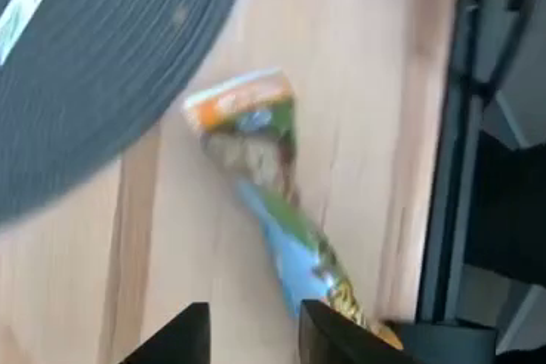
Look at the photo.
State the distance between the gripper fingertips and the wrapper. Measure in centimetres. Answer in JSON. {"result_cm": 12.3}
